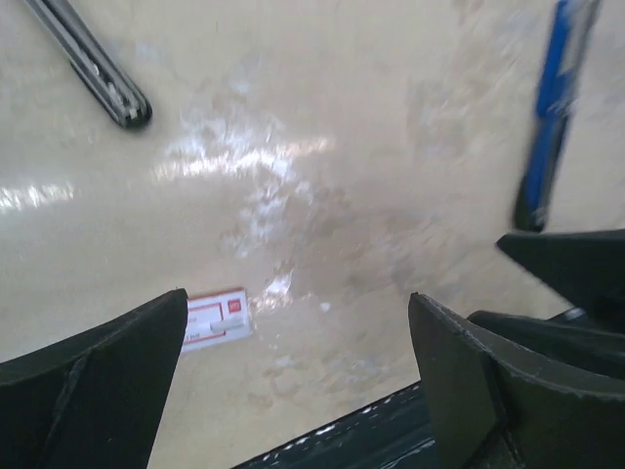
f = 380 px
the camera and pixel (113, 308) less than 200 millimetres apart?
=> No.
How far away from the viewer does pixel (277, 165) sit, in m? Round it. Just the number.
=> 0.33
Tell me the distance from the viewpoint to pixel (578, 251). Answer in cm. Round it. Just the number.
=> 23
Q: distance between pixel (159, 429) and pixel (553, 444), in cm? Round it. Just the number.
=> 31
